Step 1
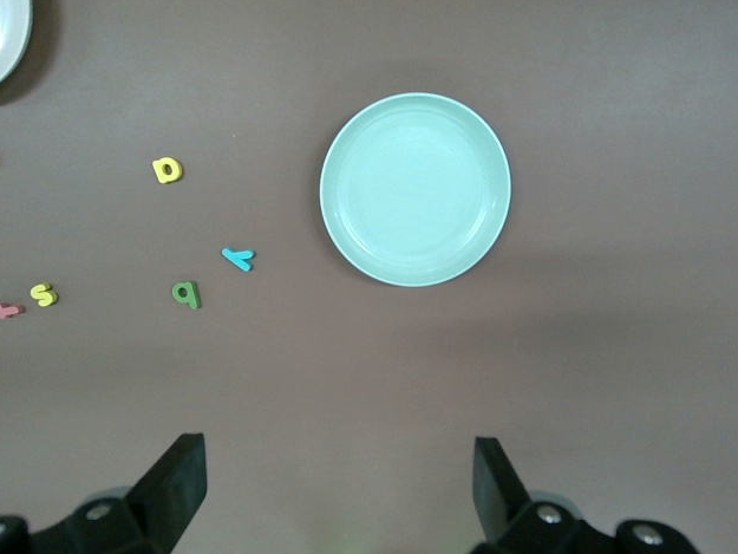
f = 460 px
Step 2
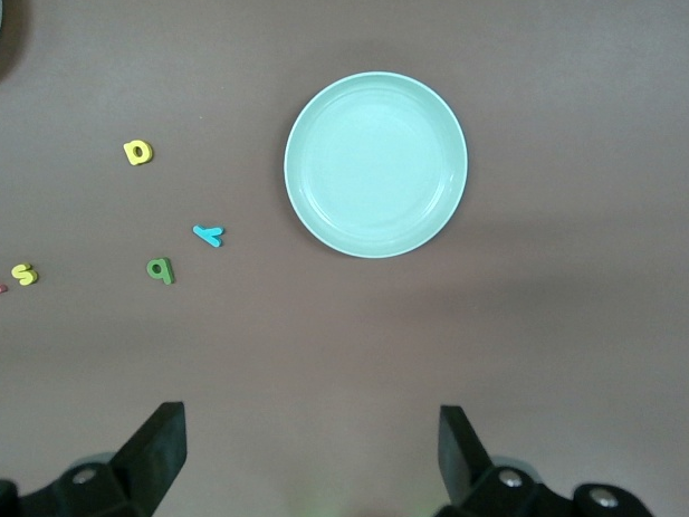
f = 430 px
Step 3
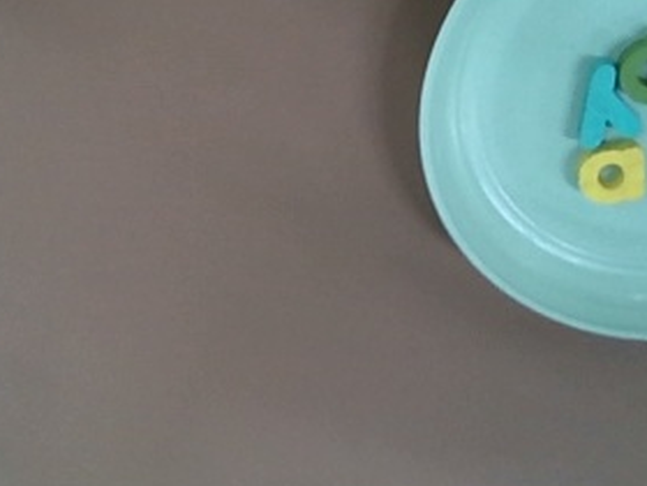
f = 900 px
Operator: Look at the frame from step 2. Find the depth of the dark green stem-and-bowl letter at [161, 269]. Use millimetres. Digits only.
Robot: 511
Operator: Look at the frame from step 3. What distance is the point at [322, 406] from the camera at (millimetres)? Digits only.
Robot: 451
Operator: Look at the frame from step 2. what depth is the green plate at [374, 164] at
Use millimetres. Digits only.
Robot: 485
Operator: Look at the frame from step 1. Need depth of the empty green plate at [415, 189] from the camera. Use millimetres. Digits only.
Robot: 493
